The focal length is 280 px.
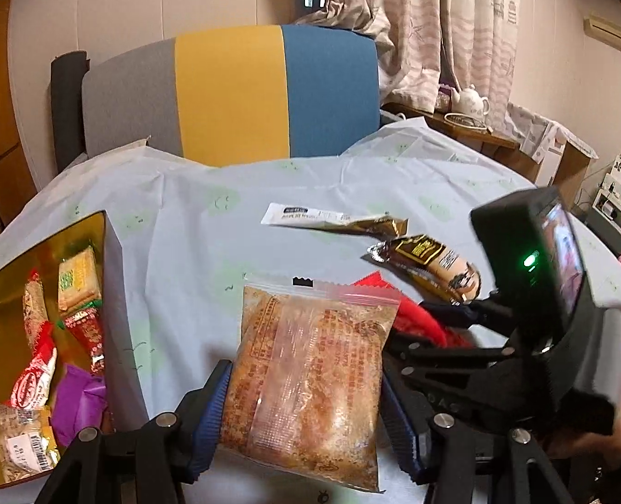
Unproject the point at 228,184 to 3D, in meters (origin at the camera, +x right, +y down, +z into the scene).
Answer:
(-0.121, -0.102, 0.398)

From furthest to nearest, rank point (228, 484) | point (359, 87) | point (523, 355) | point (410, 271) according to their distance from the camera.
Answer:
point (359, 87), point (410, 271), point (228, 484), point (523, 355)

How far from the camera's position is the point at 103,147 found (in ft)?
2.48

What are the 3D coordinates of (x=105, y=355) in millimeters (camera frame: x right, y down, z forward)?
(-118, 55, 122)

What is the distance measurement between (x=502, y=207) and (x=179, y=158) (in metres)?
0.86

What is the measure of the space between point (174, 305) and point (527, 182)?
0.84 metres

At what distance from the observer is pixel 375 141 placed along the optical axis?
92.1cm

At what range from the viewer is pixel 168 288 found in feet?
0.78

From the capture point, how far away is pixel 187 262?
26.6 cm

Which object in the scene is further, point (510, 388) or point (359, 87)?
point (359, 87)

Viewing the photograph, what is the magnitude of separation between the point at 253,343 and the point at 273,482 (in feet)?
0.31

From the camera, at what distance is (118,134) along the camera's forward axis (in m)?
0.76

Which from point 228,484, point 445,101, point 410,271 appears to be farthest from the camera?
point 445,101

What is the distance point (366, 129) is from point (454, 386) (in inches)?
41.90

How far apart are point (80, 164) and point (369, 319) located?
970mm

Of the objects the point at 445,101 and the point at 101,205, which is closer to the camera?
the point at 101,205

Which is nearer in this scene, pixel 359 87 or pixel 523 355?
pixel 523 355

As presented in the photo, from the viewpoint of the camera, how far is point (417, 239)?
272 millimetres

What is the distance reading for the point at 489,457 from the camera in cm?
5.2

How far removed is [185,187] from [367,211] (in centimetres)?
27.0

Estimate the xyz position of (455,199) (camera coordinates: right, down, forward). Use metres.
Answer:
(0.244, -0.095, 0.428)

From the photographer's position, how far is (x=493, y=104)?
1237mm

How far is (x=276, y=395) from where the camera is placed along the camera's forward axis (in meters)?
0.09
